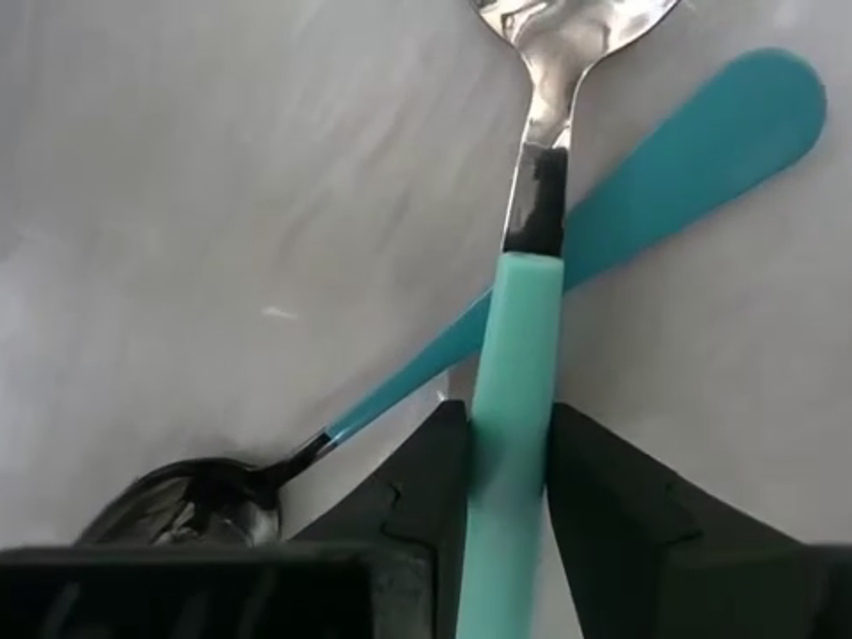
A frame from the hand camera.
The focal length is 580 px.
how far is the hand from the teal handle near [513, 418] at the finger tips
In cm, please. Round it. 2
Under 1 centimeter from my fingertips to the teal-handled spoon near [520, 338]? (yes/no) no
